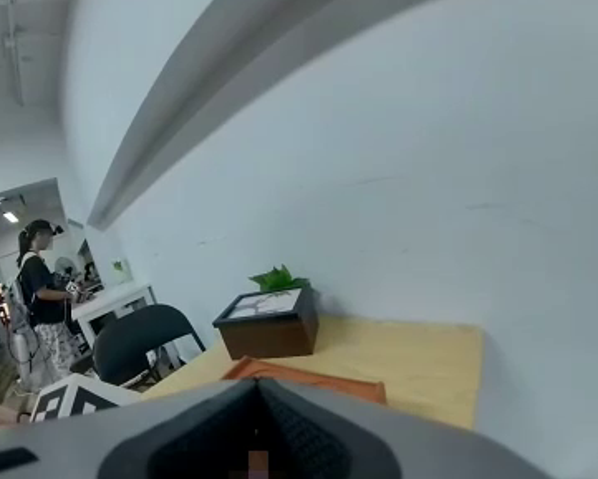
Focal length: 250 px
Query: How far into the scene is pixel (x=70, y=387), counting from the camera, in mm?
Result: Depth: 108 mm.
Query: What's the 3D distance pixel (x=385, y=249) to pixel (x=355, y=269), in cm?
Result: The distance is about 9.2 cm.
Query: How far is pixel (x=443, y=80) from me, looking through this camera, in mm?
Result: Roughly 374 mm.
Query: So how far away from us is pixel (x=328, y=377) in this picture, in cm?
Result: Close to 33.4 cm.
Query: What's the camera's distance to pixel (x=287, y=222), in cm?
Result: Roughly 68.0 cm.
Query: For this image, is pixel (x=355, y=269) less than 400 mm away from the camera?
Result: no
